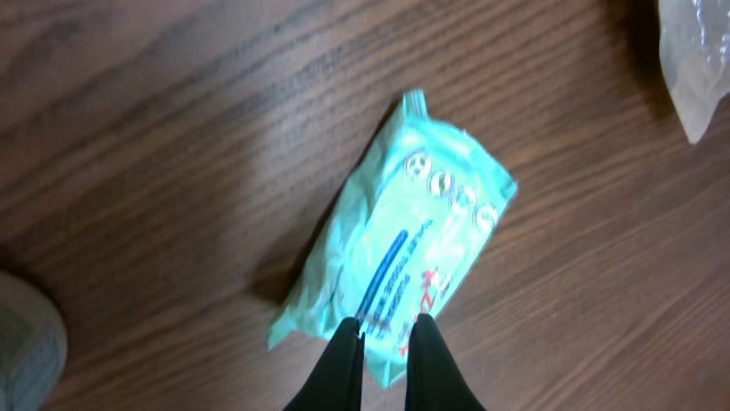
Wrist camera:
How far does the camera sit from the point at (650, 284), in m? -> That's 0.270 m.
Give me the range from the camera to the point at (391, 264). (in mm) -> It's roughly 164 mm from the lens.
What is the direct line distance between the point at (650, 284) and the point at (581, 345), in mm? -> Just about 72 mm.
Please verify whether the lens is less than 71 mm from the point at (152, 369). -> no
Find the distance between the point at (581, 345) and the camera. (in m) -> About 0.258 m.
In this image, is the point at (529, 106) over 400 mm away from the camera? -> no
